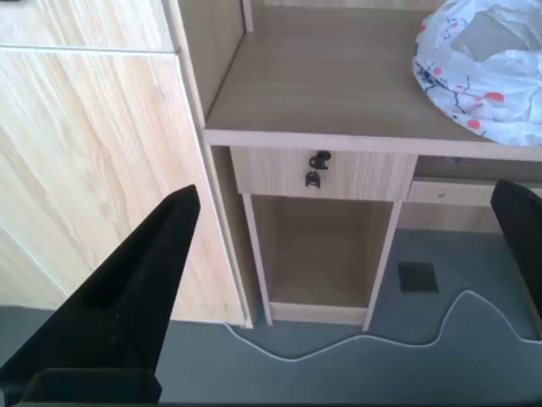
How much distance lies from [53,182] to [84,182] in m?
0.058

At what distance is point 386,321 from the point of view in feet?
3.430

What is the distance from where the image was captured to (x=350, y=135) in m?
0.541

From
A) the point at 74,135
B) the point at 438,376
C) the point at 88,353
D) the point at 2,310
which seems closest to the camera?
the point at 88,353

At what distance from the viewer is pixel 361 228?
1.116 meters

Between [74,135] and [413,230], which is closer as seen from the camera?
[74,135]

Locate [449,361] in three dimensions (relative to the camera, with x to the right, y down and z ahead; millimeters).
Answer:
(474, 420, 963)

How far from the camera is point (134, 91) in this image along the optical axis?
535mm

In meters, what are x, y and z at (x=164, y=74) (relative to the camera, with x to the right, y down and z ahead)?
(-0.135, -0.166, 0.509)

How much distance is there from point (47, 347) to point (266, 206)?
31.25 inches

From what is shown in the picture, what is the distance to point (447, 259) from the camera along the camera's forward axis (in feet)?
3.772

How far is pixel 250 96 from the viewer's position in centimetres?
61.6

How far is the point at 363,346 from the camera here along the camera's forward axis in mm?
1008

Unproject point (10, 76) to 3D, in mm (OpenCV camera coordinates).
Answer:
(-347, -171, 552)

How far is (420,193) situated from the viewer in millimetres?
620

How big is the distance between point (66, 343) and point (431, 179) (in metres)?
0.610

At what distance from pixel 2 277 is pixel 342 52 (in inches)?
37.65

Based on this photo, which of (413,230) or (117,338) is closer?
(117,338)

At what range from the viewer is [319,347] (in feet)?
3.335

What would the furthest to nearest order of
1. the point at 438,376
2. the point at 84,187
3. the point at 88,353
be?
the point at 438,376 > the point at 84,187 > the point at 88,353

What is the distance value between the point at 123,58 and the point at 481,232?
3.810 ft

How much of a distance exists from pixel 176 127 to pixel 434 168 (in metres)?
0.416
